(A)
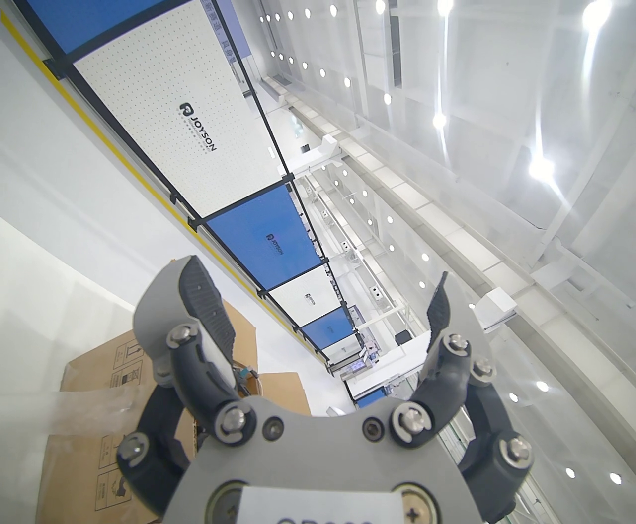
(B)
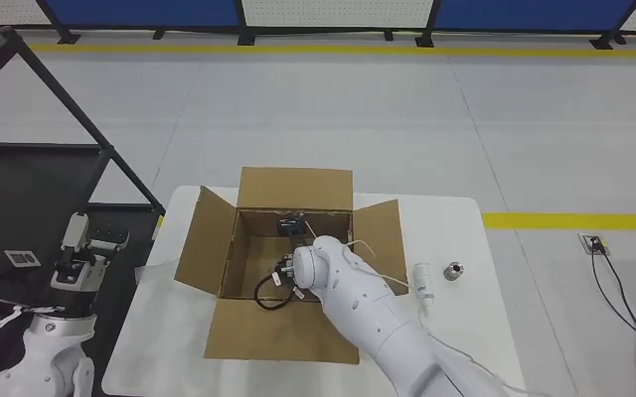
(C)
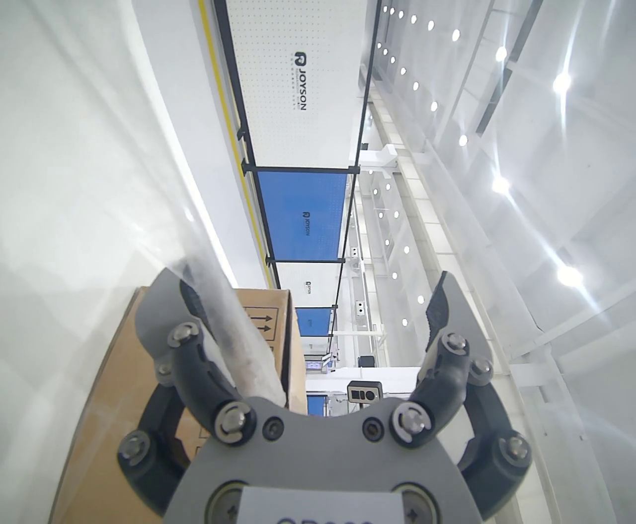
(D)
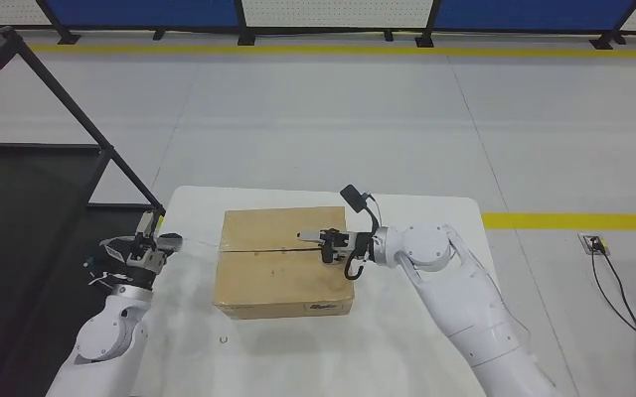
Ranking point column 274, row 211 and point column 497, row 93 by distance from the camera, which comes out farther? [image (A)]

Point column 497, row 93 is further away.

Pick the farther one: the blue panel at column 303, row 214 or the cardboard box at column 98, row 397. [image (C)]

The farther one is the blue panel.

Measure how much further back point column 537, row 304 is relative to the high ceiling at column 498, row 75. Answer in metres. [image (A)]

Approximately 0.68 m.

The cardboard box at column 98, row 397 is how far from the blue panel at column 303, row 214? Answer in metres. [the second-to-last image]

Approximately 2.69 m.

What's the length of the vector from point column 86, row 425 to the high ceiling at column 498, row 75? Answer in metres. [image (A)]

My estimate is 5.98 m.

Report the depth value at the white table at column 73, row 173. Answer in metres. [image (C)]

Maybe 0.17 m.

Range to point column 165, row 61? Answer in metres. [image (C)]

1.13 m or so.

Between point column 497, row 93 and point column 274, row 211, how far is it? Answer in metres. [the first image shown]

About 4.63 m apart.

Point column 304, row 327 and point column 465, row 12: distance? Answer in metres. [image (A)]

About 6.35 m apart.

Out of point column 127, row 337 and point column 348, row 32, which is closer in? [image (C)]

Point column 127, row 337, I think.

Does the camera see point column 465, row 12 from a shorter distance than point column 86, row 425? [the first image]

no

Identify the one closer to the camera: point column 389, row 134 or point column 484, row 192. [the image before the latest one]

That's point column 484, row 192.

